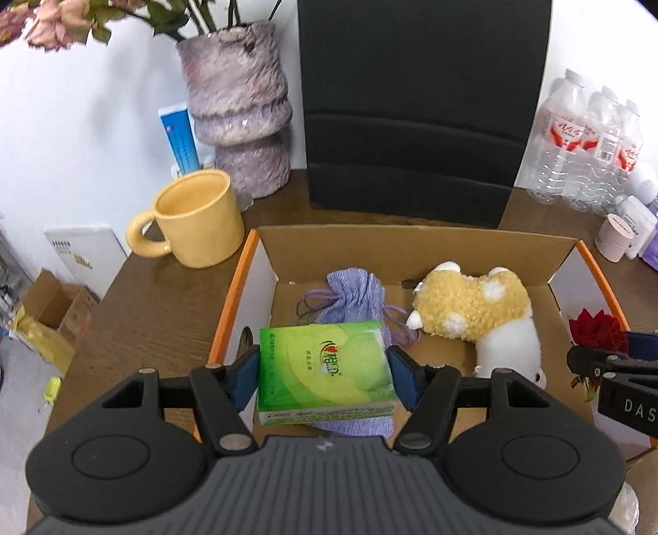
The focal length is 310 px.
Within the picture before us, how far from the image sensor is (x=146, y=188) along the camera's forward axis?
0.561 m

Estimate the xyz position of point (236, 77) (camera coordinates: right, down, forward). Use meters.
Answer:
(-0.098, -0.217, 0.275)

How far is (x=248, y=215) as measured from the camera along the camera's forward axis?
1.289ft

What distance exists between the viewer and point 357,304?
250mm

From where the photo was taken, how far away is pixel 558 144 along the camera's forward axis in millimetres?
317

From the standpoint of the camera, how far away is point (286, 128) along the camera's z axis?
1.362 ft

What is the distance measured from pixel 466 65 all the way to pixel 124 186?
0.677 m

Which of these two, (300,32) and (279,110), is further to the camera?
(279,110)

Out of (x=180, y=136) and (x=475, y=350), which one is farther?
(x=180, y=136)

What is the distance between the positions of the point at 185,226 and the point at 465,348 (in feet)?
0.955

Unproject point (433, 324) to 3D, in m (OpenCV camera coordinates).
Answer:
(0.084, 0.038, 0.232)

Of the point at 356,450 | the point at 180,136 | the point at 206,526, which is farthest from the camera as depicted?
the point at 180,136

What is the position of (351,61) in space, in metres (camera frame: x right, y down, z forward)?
(0.024, -0.212, 0.249)

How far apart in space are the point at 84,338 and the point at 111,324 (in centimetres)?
4.4

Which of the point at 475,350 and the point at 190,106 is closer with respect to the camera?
the point at 475,350

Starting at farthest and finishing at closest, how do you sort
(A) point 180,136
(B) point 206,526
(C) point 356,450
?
(A) point 180,136
(C) point 356,450
(B) point 206,526

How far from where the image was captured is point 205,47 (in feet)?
0.789

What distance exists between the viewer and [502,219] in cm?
37.5

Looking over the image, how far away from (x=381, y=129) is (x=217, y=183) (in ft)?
0.636

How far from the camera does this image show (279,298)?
29.1 cm

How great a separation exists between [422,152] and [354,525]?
0.340 m

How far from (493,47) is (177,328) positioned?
1.372ft

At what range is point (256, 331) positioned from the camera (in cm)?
24.3
